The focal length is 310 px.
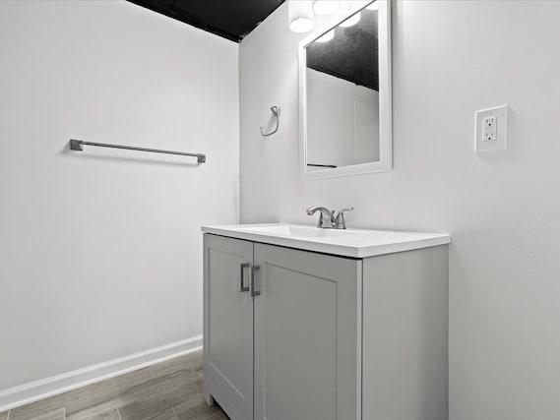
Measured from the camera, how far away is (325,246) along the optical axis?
2.69 ft

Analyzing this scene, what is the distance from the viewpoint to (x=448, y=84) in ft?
3.48

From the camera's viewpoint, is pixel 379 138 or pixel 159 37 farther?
pixel 159 37

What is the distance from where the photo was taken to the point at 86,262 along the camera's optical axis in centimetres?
161

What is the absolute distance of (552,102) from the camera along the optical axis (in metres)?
0.85

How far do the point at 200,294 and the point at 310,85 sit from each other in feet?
4.71

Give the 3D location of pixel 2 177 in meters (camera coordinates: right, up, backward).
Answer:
(-1.25, 0.15, -1.39)

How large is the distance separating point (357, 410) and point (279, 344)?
0.31m

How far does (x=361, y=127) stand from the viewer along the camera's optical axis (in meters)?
1.34

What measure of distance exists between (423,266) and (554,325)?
1.15 ft

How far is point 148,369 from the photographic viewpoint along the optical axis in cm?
174

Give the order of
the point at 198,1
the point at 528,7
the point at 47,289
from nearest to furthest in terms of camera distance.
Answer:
the point at 528,7 → the point at 47,289 → the point at 198,1

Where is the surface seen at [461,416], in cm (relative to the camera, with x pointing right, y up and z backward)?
(60, -68, -104)

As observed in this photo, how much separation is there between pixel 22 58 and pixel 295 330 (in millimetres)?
1712

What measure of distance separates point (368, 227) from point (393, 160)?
292mm

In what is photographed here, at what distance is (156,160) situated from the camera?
1.83 m

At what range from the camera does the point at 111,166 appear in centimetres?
169

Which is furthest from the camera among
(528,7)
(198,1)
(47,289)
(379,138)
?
(198,1)

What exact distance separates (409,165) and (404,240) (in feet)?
1.33

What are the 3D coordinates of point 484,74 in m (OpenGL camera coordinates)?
(0.63, 0.42, -0.97)

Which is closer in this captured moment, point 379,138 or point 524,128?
point 524,128

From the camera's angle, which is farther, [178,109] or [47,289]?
[178,109]

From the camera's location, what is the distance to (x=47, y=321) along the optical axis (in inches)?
59.2
